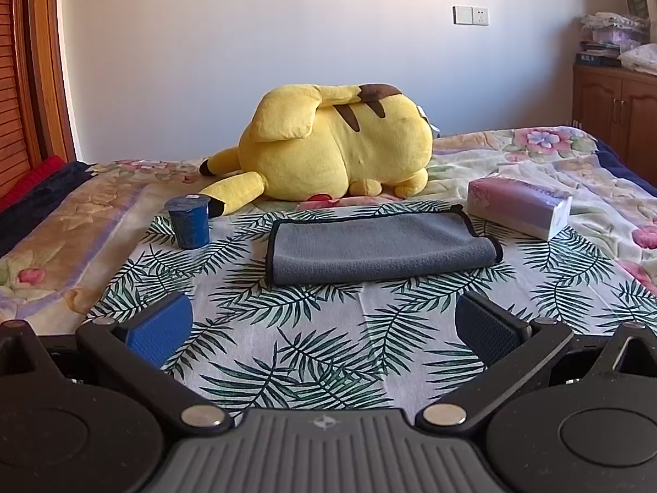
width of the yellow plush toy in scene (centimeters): 21.6
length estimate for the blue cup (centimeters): 7.9
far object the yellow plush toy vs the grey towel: yellow plush toy
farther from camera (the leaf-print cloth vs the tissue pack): tissue pack
